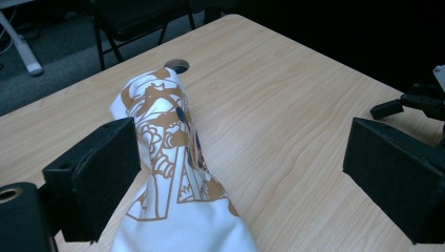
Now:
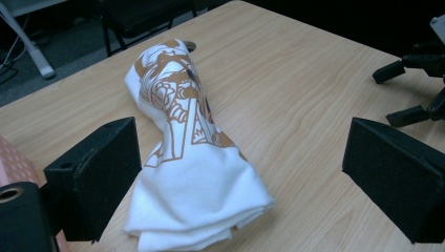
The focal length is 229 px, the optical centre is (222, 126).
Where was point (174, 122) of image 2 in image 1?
[159, 176]
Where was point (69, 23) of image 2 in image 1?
[60, 17]
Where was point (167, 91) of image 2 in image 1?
[153, 139]
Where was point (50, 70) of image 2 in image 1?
[38, 67]
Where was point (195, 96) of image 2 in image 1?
[184, 142]
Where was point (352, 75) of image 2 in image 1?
[349, 107]
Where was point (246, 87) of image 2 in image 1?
[239, 117]
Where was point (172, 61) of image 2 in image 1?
[161, 98]
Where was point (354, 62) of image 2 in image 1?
[351, 93]
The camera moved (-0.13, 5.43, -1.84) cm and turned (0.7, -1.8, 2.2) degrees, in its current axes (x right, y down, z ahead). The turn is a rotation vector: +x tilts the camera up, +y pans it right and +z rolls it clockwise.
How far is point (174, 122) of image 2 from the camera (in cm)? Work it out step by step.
In image 1: (159, 176)
Lens distortion: small
Without the rotation = (159, 176) rotated by (-0.7, 1.8, -2.2) degrees = (169, 181)
Disparity in y = 181 − 122 = 59 px
Pixels from centre = 181 − 126 = 55 px
Depth = (focal length × move down − pixels from centre × move ahead) / disparity = (229 × 5.43 − 55 × (-1.84)) / 59 = (1243.47 − (-101.2)) / 59 = 1344.67 / 59 = 22.8 cm
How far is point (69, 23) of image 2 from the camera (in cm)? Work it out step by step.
In image 1: (60, 17)
Lens distortion: small
Without the rotation = (60, 17) rotated by (-0.7, 1.8, -2.2) degrees = (68, 29)
Disparity in y = 29 − 23 = 6 px, too small to triangulate
Estimated depth ≈ 194.5 cm
